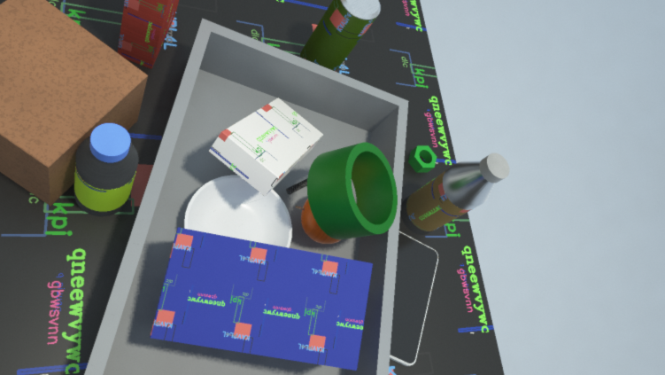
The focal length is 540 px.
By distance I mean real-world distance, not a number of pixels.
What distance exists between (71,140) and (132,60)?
18.3 centimetres

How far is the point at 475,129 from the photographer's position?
2061 mm

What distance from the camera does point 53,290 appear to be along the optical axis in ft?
1.622

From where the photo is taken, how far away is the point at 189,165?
0.590 meters

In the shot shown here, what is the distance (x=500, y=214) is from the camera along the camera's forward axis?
6.381 ft

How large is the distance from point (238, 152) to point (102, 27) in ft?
0.802

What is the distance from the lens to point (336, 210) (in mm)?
519

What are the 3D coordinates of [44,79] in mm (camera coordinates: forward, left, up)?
(469, 248, 93)

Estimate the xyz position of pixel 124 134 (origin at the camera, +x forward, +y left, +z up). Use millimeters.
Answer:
(450, 173, 44)

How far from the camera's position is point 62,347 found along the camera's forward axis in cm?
48.1

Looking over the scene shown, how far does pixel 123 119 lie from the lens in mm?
537

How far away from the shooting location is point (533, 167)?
6.948ft

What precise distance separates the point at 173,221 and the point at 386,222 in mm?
220

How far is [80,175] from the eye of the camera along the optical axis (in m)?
0.468

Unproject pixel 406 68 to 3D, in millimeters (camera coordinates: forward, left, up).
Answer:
(791, -111, 177)

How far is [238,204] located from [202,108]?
0.123 metres

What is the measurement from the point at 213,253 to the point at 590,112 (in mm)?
2370
